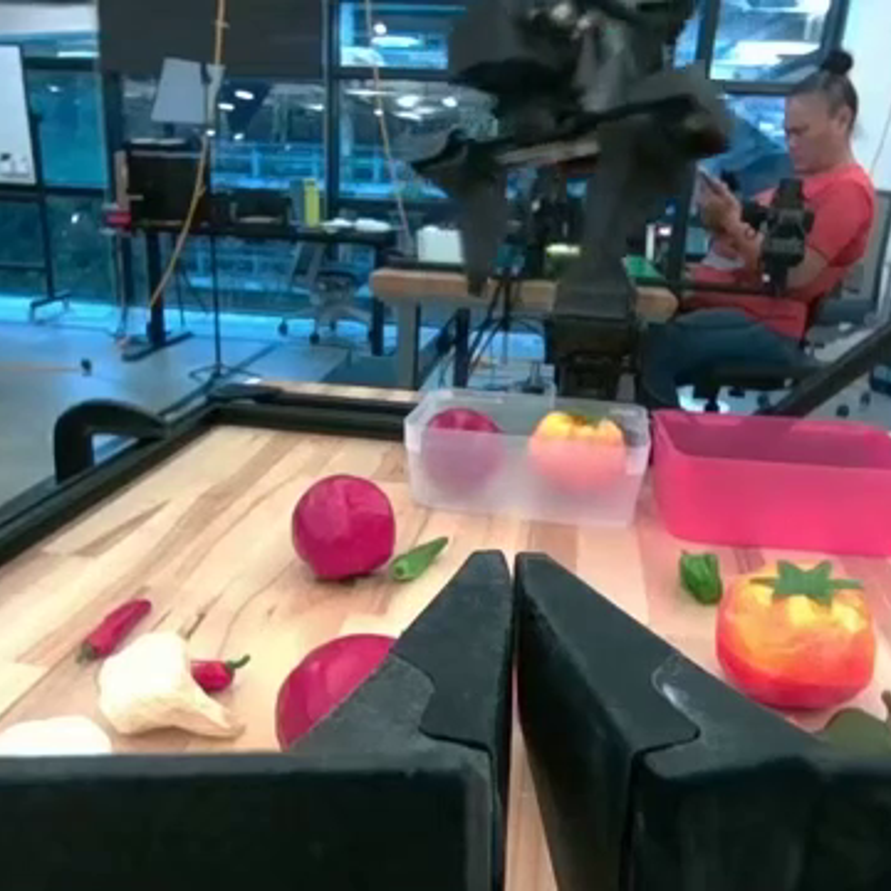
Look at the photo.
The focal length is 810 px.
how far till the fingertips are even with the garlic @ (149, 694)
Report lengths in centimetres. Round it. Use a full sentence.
The garlic @ (149, 694) lies ahead of the gripper tips, along the gripper axis, by 20 centimetres.

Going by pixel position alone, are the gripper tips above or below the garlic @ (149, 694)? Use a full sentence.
The gripper tips appear above the garlic @ (149, 694) in the picture.

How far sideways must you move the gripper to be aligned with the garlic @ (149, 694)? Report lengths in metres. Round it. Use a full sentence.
The lateral move that lines the hand up with the garlic @ (149, 694) is 0.14 metres to the left.

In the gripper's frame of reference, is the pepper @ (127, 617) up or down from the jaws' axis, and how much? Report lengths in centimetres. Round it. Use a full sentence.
For the arm to point straight at the pepper @ (127, 617), its up/down shift in the end effector's frame is 18 centimetres down.

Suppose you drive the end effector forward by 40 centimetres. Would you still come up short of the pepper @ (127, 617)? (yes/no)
no

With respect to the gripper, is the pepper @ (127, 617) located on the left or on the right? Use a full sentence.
Relative to my fingers, the pepper @ (127, 617) is on my left.

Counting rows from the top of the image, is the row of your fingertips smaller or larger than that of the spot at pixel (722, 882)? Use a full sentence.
The row number is smaller for the fingertips.

